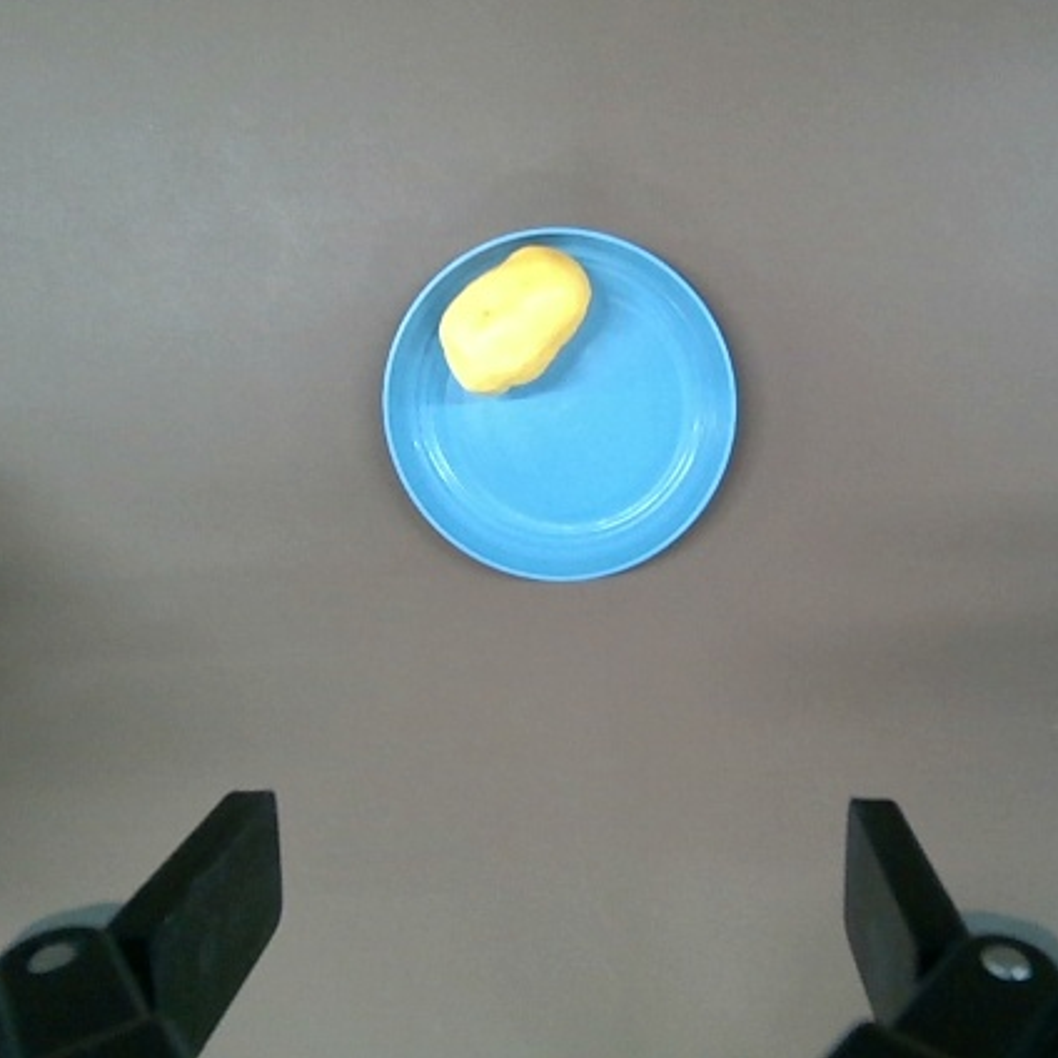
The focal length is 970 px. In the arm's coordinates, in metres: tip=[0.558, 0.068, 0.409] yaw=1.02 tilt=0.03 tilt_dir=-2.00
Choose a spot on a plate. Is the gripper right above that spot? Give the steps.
Plate: at (570, 475)
Going straight down, the gripper lands at: (633, 485)
Error right in the image ≈ -0.037 m
Error up in the image ≈ 0.007 m
Image right, in the arm's axes = (cos(yaw), sin(yaw)) = (cos(1.02), sin(1.02)) = (0.523, 0.852)
Image up, in the arm's axes = (-sin(yaw), cos(yaw)) = (-0.852, 0.523)
Move = error right × image right + error up × image up = -0.037 × (0.523, 0.852) + 0.007 × (-0.852, 0.523) = (-0.025, -0.028) m
Target = tip + move = (0.558, 0.068) + (-0.025, -0.028) = (0.533, 0.040) m
Length of the move = √((-0.025)² + (-0.028)²) = 0.038 m
Lined up (within 0.02 m)? 0.038 ≥ 0.02, so no
